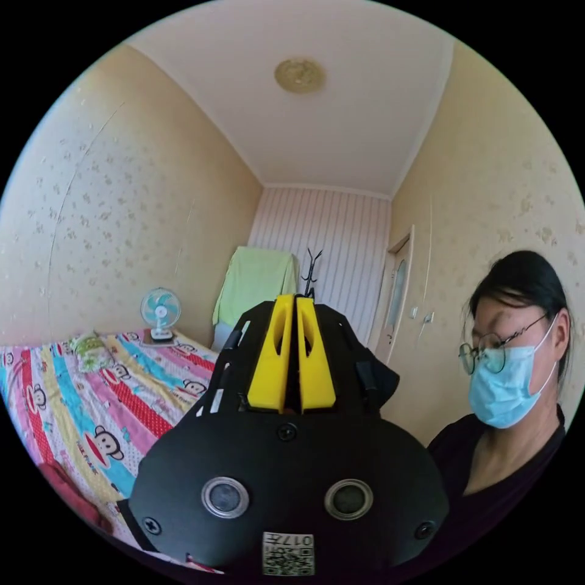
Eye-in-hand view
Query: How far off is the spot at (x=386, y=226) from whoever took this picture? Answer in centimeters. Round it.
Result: 223 centimetres
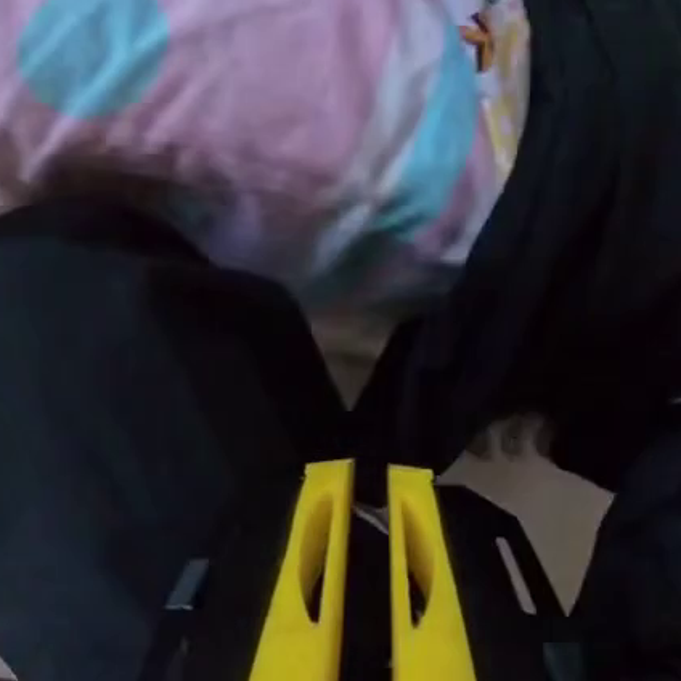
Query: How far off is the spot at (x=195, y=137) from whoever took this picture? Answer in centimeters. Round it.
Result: 19 centimetres
